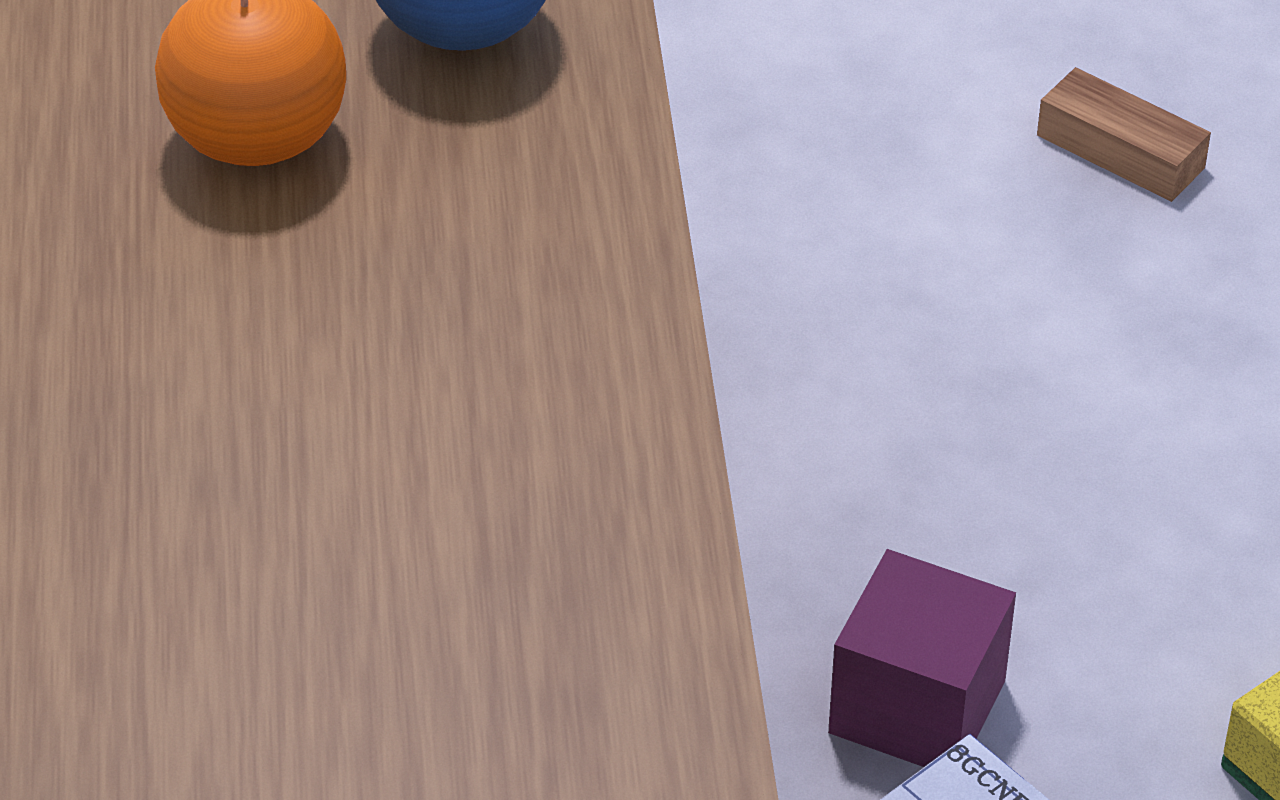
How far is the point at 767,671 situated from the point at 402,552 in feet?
0.876

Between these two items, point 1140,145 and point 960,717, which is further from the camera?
point 1140,145

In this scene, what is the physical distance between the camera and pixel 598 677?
1.031 m

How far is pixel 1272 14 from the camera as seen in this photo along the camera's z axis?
1.555 m

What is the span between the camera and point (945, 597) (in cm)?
125.9

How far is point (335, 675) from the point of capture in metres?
1.031

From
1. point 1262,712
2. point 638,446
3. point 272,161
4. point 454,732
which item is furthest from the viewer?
point 1262,712

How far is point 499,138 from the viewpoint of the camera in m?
1.191

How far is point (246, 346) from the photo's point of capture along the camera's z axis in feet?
3.685

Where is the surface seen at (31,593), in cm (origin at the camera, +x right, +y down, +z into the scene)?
(-17.7, 5.6, 105.2)

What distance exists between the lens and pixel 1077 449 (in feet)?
4.514

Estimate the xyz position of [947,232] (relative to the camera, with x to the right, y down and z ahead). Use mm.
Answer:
(124, -68, 1459)

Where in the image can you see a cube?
[919,659]

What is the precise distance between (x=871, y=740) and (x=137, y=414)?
31.1 centimetres

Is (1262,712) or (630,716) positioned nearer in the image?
(630,716)

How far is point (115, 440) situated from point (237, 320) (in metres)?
0.061

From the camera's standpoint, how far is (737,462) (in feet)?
4.495

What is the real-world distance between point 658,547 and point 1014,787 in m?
0.186
